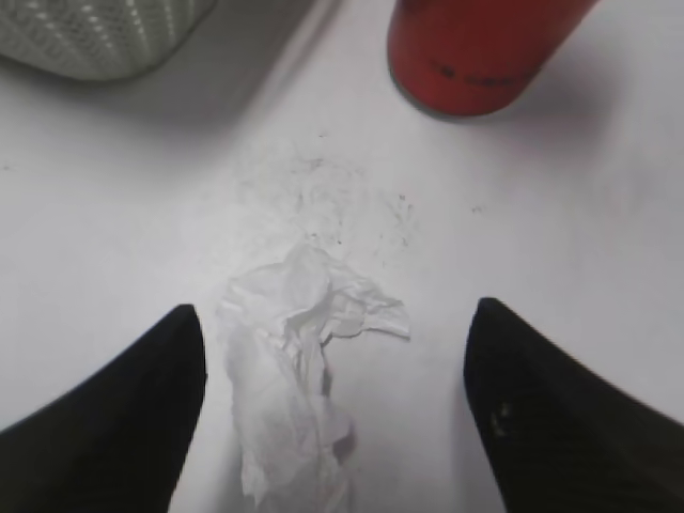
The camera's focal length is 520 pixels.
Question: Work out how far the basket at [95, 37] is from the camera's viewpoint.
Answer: About 5.4in.

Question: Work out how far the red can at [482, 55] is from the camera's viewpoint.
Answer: About 5.7in.

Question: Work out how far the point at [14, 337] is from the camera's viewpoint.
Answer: About 6.2in.

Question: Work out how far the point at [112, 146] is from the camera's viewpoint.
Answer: About 6.8in.

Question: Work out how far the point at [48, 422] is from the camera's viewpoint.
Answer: About 2.9in.

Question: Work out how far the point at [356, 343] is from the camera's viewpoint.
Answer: About 6.4in.

